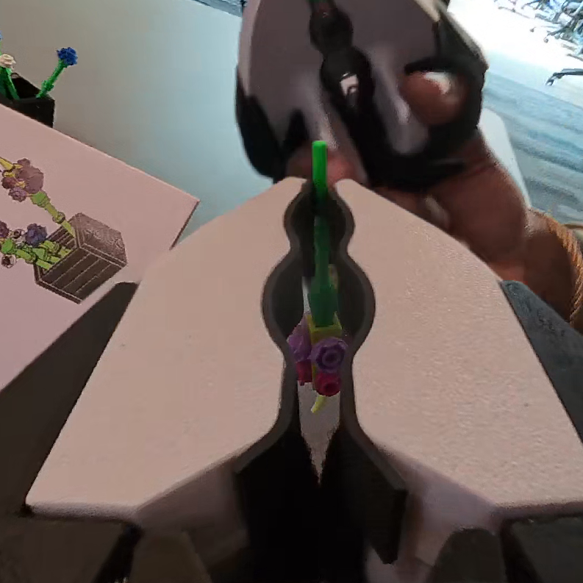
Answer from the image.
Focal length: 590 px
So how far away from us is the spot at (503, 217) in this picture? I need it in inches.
approximately 8.7in
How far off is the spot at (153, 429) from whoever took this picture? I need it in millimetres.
approximately 75mm
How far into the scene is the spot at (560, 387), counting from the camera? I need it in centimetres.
approximately 7.6cm
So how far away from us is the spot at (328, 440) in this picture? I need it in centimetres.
approximately 22.6cm
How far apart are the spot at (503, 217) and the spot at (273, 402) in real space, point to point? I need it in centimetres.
approximately 17.1cm
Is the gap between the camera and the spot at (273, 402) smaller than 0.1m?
yes
